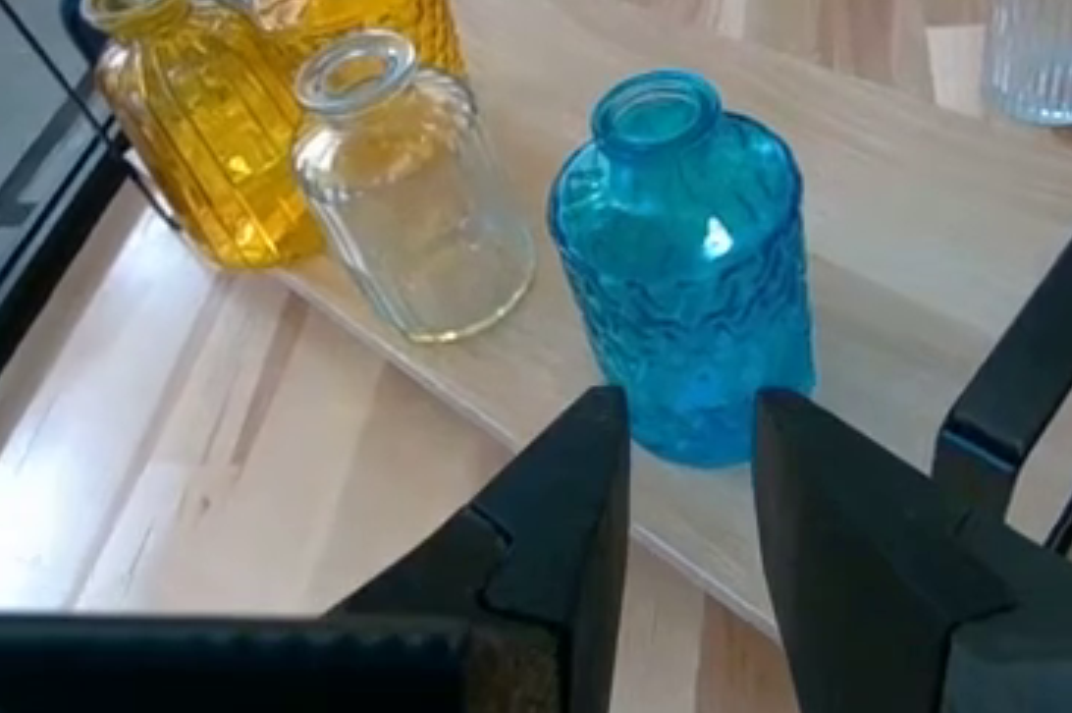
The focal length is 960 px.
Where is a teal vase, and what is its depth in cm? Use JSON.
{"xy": [684, 301], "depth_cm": 22.3}
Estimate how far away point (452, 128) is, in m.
0.284
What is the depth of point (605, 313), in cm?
24.1
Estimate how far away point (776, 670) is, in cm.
28.0
